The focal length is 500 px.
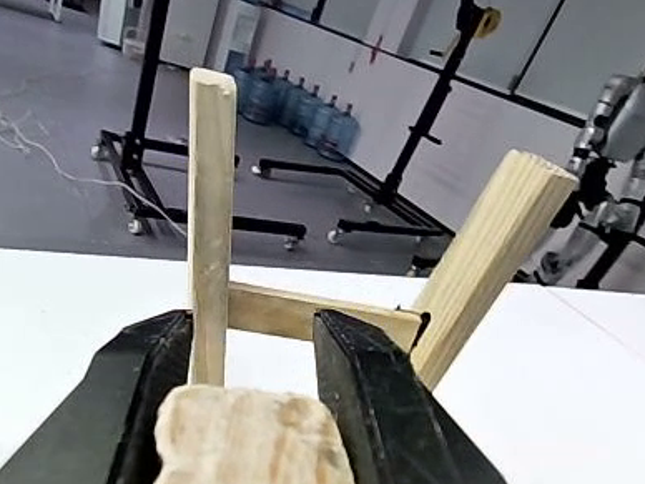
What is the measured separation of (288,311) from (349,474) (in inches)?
2.77

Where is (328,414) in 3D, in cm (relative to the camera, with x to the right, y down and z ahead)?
(0.1, 2.5, 7.2)

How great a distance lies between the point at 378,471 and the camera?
0.060 m

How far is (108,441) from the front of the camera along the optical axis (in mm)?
57

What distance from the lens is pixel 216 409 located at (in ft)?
0.225

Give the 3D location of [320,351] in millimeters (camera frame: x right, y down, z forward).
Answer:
(-1, 21, 95)

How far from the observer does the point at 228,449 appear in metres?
0.064

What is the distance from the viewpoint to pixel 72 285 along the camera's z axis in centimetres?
42.2

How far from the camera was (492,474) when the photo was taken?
6.1cm

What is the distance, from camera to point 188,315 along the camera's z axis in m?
0.091

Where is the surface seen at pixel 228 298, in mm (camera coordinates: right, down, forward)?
(-24, 14, 124)

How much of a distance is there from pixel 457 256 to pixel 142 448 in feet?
0.458

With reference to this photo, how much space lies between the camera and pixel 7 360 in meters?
0.324

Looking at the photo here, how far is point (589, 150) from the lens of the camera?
6.447ft
